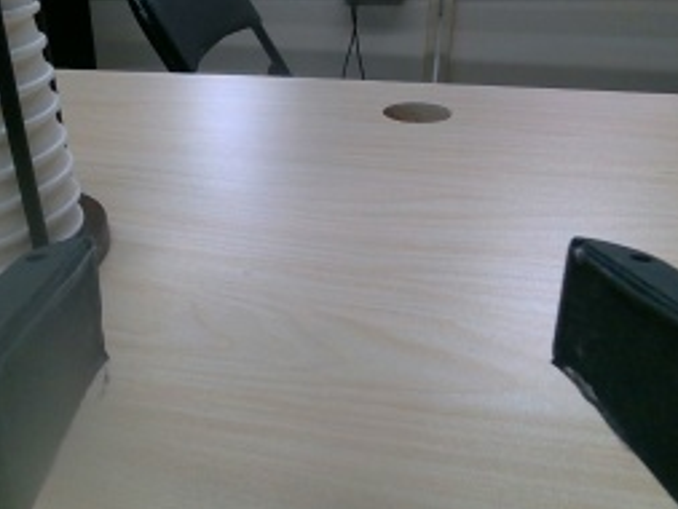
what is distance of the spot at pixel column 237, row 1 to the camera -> Roughly 1050 millimeters.
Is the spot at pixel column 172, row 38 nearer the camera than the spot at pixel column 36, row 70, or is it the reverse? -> The spot at pixel column 36, row 70, by the look of it.
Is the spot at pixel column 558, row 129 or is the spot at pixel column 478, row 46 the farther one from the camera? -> It would be the spot at pixel column 478, row 46.
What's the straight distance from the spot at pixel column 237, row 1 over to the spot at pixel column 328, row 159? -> Around 829 millimeters.
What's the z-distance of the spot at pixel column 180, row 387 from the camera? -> 187 millimeters or so.
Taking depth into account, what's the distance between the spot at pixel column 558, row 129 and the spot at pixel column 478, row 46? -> About 1243 millimeters.
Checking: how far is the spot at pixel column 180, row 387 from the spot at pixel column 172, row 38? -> It's about 657 millimeters.
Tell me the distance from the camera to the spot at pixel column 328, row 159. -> Depth: 355 millimeters.
